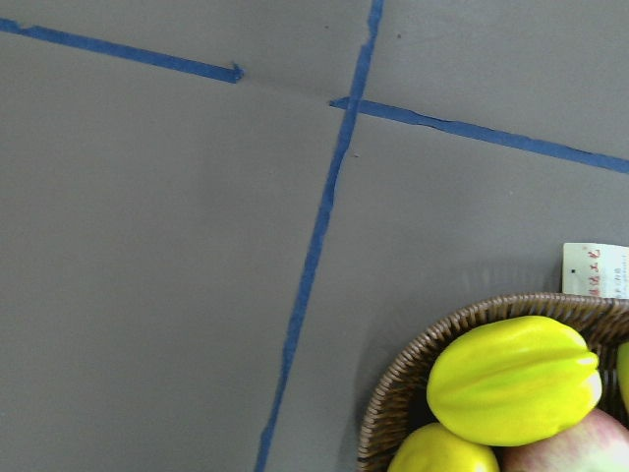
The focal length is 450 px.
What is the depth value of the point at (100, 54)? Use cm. Approximately 35.0 cm
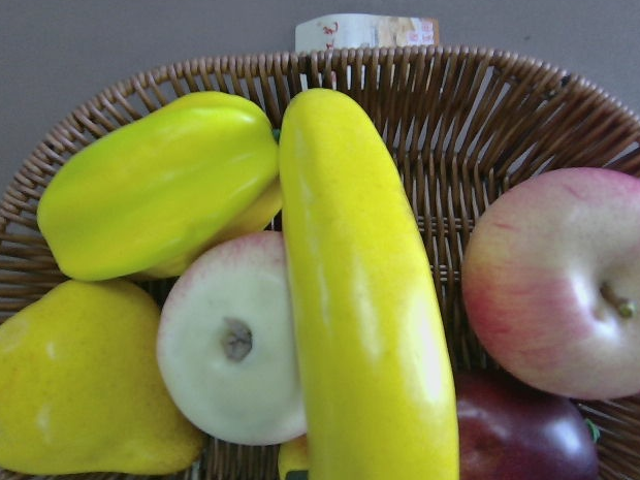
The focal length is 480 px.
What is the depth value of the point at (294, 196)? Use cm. Approximately 13.2 cm
